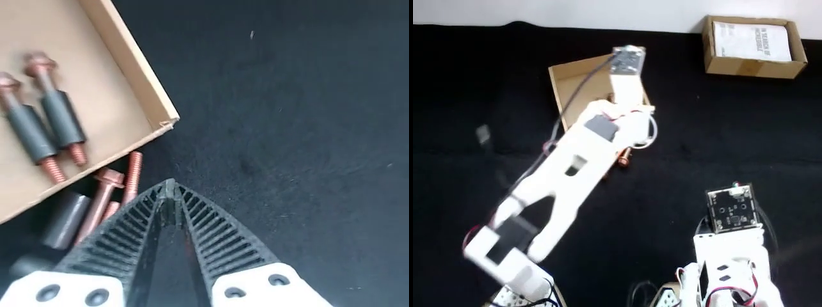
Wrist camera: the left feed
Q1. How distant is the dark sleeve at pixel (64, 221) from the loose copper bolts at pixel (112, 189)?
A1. ~3.0 centimetres

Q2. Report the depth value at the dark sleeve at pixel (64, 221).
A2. ~15.7 centimetres

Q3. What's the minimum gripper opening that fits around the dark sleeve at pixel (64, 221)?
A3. ~1.5 centimetres

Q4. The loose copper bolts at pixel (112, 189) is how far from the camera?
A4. ~17.0 centimetres

